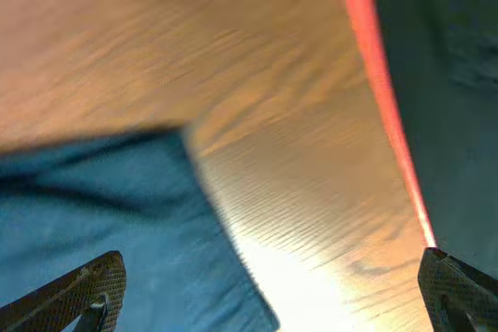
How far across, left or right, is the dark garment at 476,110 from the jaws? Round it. 0.22 meters right
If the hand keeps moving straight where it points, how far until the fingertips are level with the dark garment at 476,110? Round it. 0.24 meters
